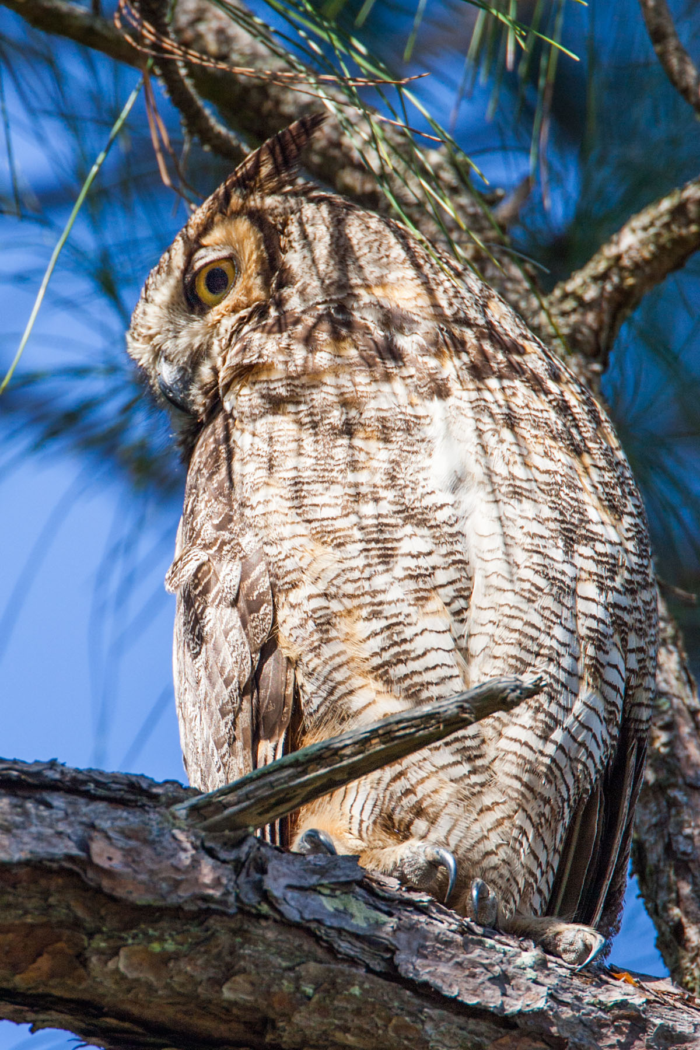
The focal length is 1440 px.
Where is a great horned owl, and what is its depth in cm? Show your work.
Position in the image: (400, 546)
Opposite edges: (236, 174), (576, 955)
Span in the image = sqrt((576 - 236)^2 + (955 - 174)^2) = 852 px
Actual span ≈ 44.0 cm
Depth = focal length * actual span / span in the image = 1440 * 44.0 / 852 = 74.4 cm
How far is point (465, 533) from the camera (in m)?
0.728
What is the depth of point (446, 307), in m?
0.807
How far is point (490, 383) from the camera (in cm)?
77.2
